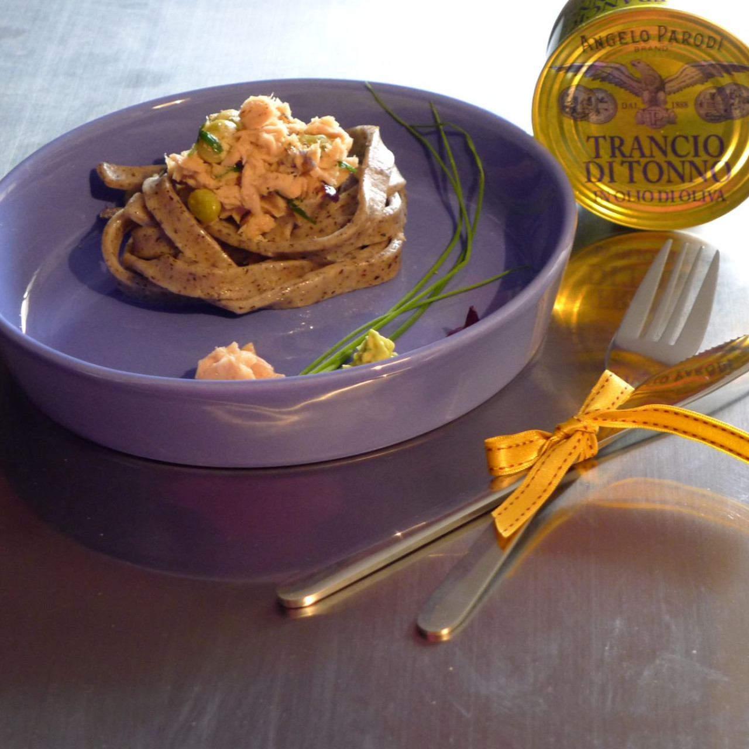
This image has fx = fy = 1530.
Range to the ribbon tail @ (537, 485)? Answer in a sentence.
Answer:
The estimated depth of the ribbon tail @ (537, 485) from the camera is 425 millimeters.
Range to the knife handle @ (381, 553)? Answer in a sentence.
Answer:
The estimated depth of the knife handle @ (381, 553) from the camera is 416 millimeters.
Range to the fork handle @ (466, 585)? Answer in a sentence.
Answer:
The estimated depth of the fork handle @ (466, 585) from the camera is 409 millimeters.
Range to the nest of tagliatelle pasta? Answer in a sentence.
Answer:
The estimated depth of the nest of tagliatelle pasta from the camera is 526 millimeters.
